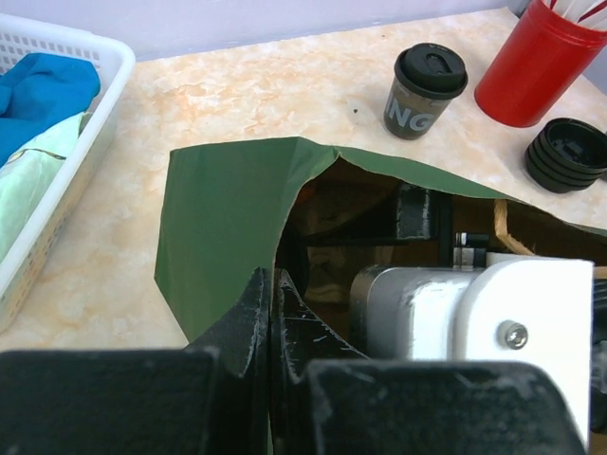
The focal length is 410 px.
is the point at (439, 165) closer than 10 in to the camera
no

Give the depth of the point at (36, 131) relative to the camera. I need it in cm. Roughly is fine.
From where the picture was taken, the point at (36, 131) is about 38 cm away.

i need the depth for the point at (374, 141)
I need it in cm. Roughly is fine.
The point at (374, 141) appears at a camera distance of 57 cm.

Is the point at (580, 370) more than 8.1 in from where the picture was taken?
no

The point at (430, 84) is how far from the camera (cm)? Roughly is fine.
The camera is separated from the point at (430, 84) by 49 cm.

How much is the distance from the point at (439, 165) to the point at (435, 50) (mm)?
The direct distance between the point at (439, 165) and the point at (435, 50) works out to 144 mm.

